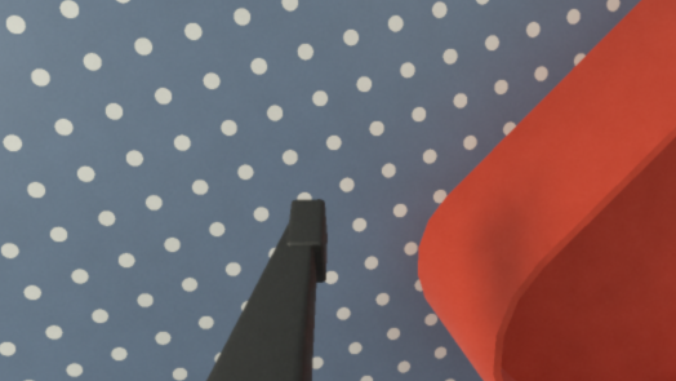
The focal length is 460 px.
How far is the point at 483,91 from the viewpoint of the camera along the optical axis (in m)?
0.178

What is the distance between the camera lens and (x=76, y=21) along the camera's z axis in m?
0.151

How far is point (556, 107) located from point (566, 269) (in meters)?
0.074

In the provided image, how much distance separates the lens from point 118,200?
16.7 centimetres

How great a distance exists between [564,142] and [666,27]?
0.174 feet

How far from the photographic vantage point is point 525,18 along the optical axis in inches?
6.84

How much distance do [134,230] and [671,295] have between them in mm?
234

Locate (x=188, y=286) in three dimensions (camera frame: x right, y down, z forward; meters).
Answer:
(-0.057, 0.036, 0.180)

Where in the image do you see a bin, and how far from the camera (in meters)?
(641, 248), 0.205 meters

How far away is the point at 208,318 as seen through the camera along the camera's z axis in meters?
0.184

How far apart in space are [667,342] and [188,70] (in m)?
0.244

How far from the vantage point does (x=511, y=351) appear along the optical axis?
0.208 metres

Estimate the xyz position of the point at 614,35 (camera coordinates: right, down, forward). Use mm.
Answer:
(106, -60, 175)

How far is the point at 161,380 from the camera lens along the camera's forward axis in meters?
0.188

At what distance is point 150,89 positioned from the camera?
0.524 ft
